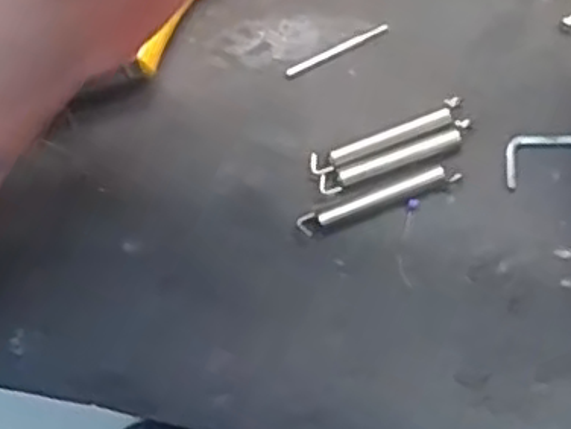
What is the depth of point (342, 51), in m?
0.338
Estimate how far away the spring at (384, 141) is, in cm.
32.6
